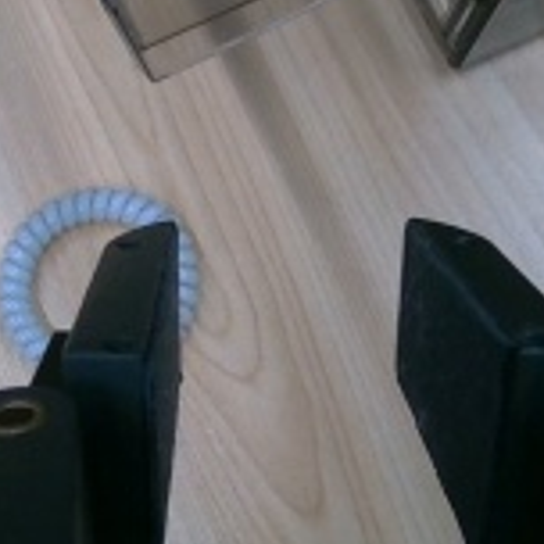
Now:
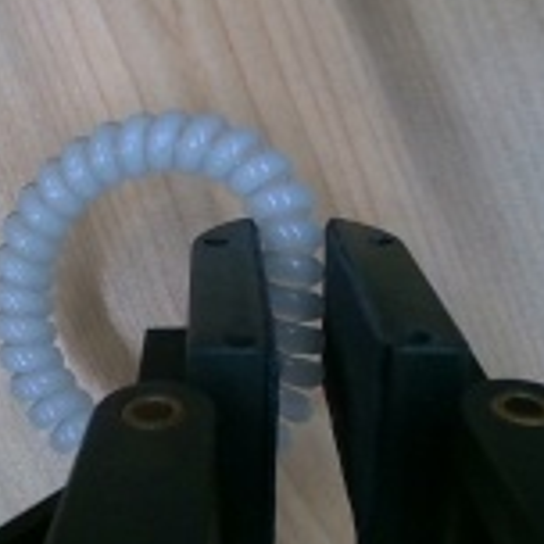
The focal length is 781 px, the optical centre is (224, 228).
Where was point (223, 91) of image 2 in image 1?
[184, 184]
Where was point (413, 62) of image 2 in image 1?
[302, 162]
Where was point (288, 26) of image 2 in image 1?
[223, 143]
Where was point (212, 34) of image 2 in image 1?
[177, 149]
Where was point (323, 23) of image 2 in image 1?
[245, 141]
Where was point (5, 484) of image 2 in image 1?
hidden
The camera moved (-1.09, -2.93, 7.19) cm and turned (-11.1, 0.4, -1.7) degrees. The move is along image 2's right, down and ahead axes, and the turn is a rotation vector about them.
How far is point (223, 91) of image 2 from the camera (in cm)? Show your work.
In image 1: (184, 184)
Lens distortion: small
With the camera's turn undone = (184, 184) rotated by (11.1, -0.4, 1.7) degrees = (181, 27)
Parallax in y = 27 - 91 = -64 px
Pixels from centre = 27 - 228 = -201 px
Depth = (focal length · move down - pixels from centre · move ahead) / parallax = (781 · (-2.93) - (-201) · 7.19) / (-64) = (-2288.33 - (-1445.19)) / (-64) = -843.14 / (-64) = 13.2 cm
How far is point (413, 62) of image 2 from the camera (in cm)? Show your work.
In image 1: (302, 162)
Lens distortion: small
With the camera's turn undone = (302, 162) rotated by (11.1, -0.4, 1.7) degrees = (303, 8)
Parallax in x = 303 - 413 = -110 px
Pixels from centre = 303 - 224 = 79 px
Depth = (focal length · move right - pixels from centre · move ahead) / parallax = (781 · (-1.09) - 79 · 7.19) / (-110) = (-851.29 - 568.01) / (-110) = -1419.3 / (-110) = 12.9 cm
